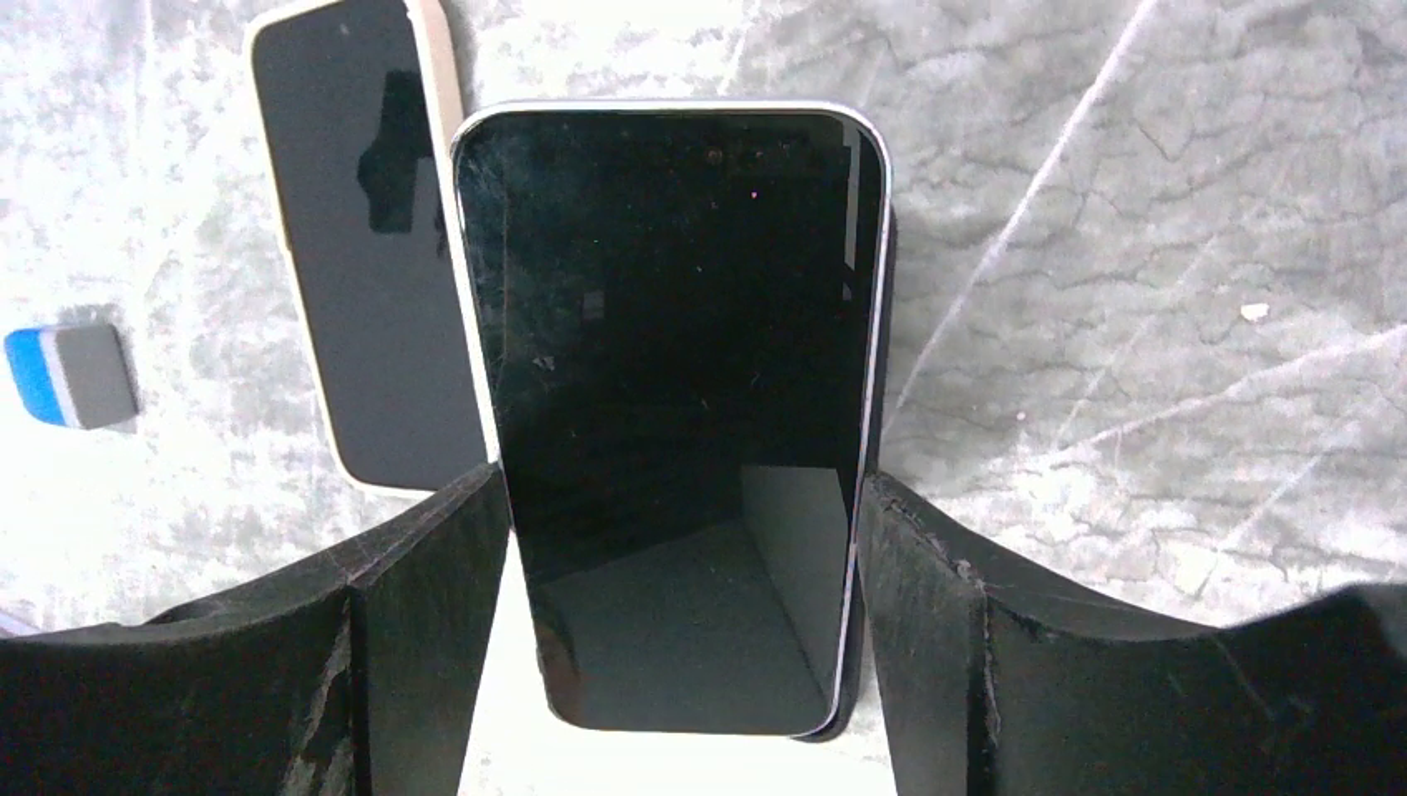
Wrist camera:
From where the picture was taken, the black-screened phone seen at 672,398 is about 13.4 cm away.
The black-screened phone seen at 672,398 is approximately 7.3 cm in width.
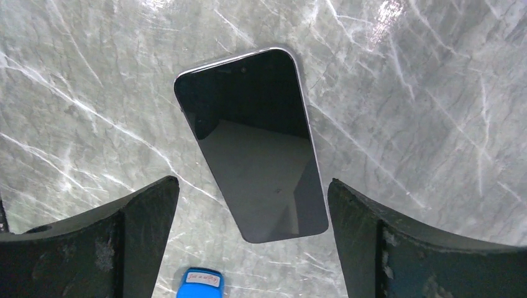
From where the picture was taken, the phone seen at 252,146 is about 17.0 cm away.
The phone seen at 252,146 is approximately 6.9 cm in width.
